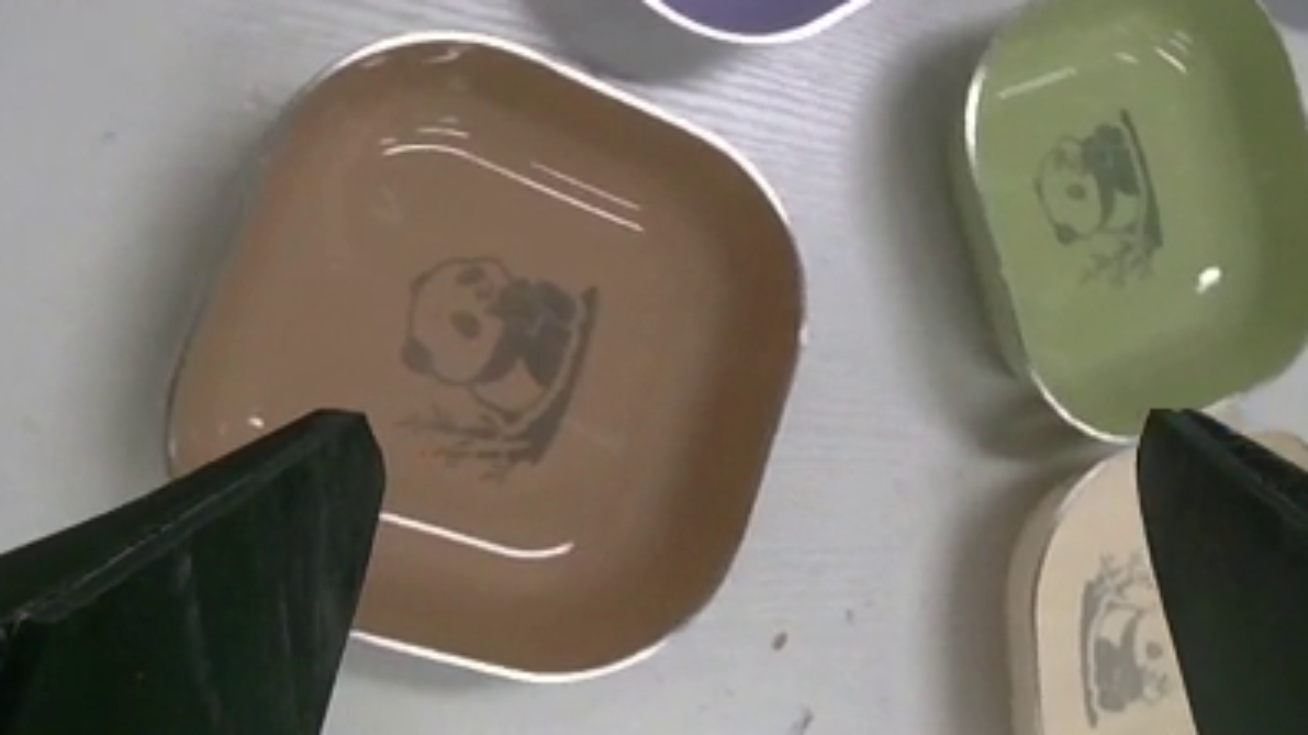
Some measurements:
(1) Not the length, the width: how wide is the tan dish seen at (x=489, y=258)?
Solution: 14.2 centimeters
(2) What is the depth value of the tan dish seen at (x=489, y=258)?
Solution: 33.9 centimeters
